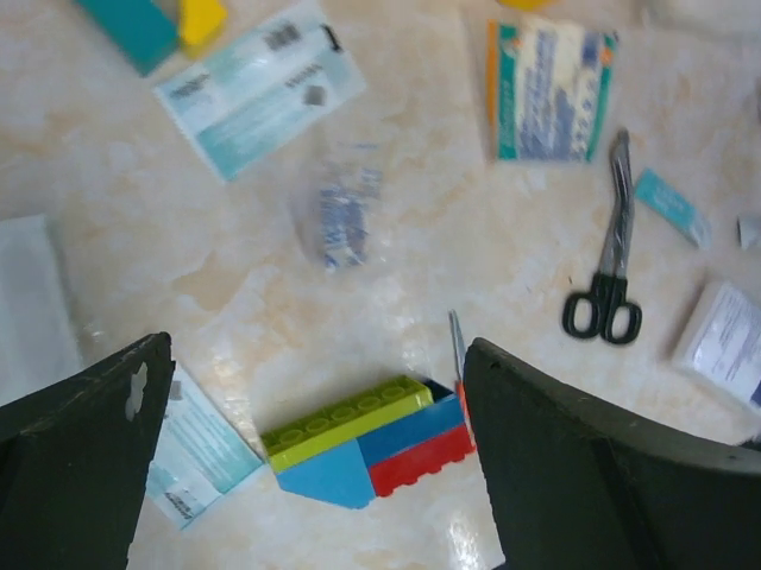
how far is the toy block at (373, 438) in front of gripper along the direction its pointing 3.5cm
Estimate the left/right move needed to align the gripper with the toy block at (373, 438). Right by 3.3cm
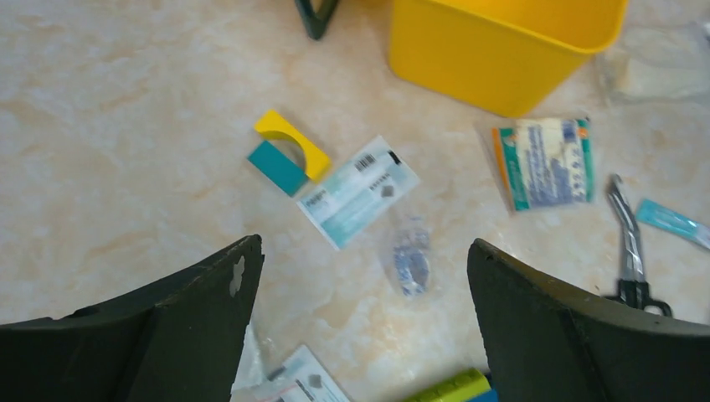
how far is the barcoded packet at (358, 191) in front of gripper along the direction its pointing 14.5cm
